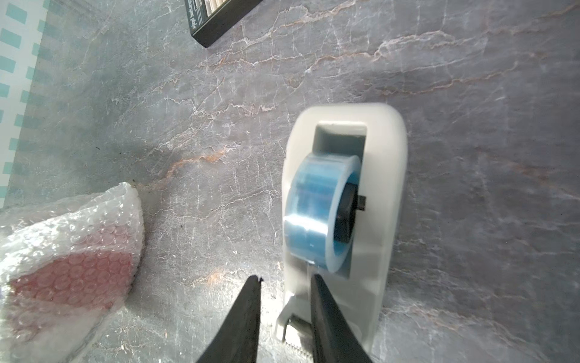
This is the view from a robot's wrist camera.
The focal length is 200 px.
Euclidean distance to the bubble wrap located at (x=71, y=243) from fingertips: 0.17 meters.
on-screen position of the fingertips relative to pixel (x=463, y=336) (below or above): Above.
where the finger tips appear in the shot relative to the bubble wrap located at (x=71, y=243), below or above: Below.
